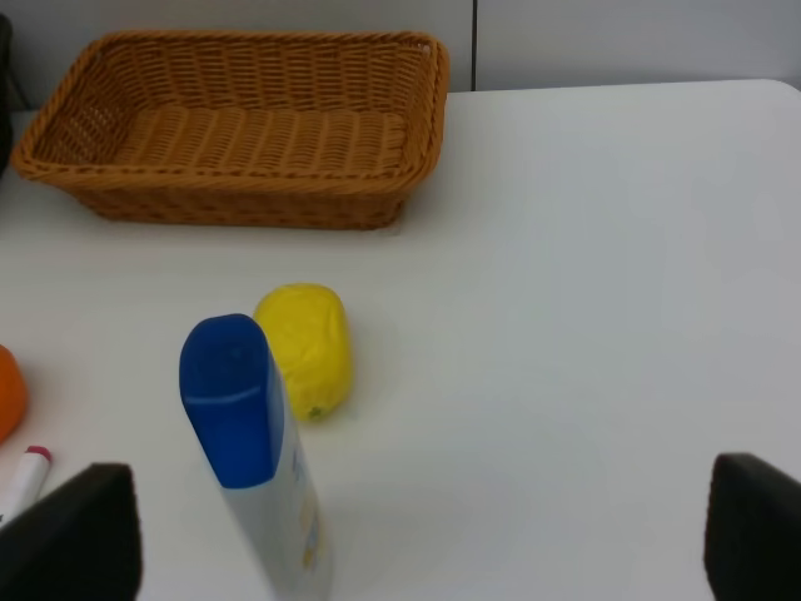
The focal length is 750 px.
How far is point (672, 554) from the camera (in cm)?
37.9
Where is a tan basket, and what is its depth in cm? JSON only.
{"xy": [232, 128], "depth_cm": 64.9}
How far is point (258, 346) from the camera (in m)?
0.26
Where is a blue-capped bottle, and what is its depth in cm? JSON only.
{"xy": [232, 385], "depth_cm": 24.8}
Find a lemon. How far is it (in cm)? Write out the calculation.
Position in the image: (302, 318)
Endpoints: (288, 286), (336, 404)
Size in pixels = sqrt((336 - 288)^2 + (404 - 286)^2) = 127 px
Actual size ≈ 7.6 cm
Depth = focal length * actual size / size in pixels = 750 * 7.6 / 127 = 44.9 cm
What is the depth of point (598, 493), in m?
0.40
